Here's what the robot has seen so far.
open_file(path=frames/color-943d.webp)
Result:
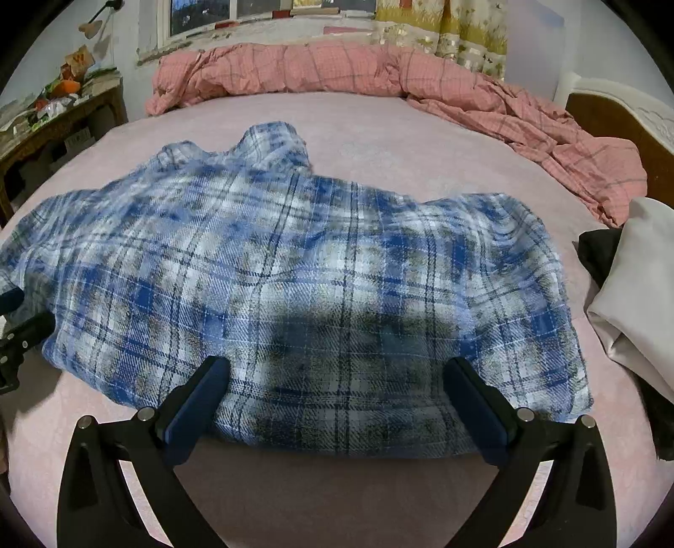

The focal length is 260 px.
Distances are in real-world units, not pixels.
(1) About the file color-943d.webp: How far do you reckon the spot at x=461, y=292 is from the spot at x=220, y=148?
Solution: 36.4 cm
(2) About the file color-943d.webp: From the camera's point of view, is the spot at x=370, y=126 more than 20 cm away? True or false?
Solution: true
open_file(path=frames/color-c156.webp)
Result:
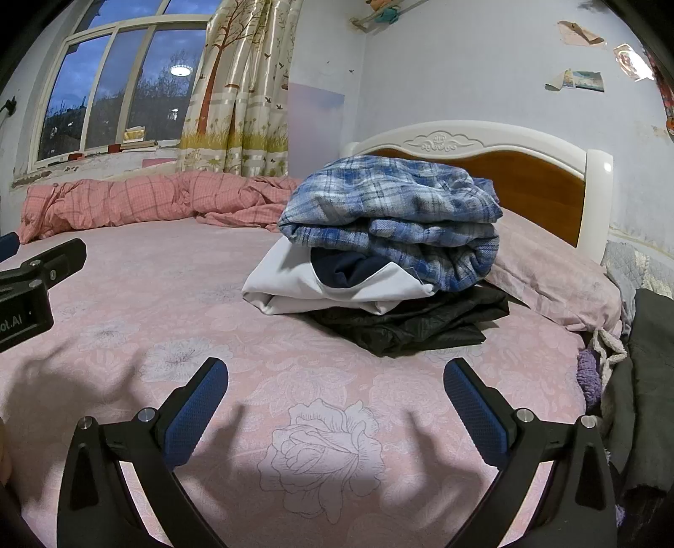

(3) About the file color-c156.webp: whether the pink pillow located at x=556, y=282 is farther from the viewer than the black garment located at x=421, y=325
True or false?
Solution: true
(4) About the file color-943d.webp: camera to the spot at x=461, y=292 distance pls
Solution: 12.9 cm
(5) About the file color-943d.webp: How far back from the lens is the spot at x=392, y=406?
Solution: 9.6 cm
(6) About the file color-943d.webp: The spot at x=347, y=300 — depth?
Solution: 11.4 cm
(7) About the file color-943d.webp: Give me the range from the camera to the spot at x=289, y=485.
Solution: 8.5 cm
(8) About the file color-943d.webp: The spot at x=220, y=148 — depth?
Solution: 31.5 cm
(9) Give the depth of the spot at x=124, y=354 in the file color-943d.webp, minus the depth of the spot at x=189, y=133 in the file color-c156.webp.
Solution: -88.2 cm
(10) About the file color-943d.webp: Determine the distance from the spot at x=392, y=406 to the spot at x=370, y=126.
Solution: 45.4 cm
